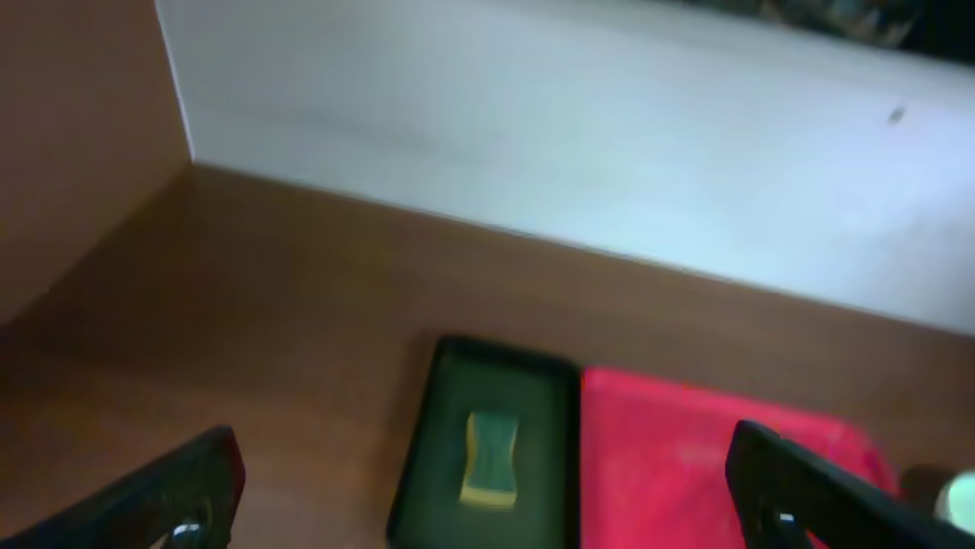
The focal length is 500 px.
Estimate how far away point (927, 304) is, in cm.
87.1
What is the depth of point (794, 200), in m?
0.773
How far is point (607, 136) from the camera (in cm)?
74.7
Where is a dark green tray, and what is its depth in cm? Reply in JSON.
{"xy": [492, 378], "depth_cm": 63.8}
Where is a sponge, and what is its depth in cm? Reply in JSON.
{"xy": [489, 490], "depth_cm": 50.8}
